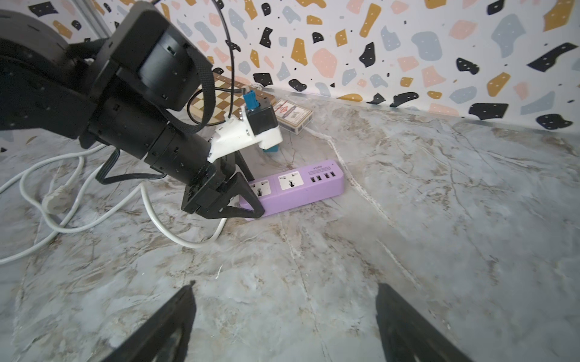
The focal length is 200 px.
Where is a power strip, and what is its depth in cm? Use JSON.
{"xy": [295, 187], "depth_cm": 29.1}
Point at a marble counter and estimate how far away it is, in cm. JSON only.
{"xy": [439, 219], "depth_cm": 28.6}
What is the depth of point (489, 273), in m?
0.243
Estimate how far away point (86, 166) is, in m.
0.426
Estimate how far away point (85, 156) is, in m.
0.444
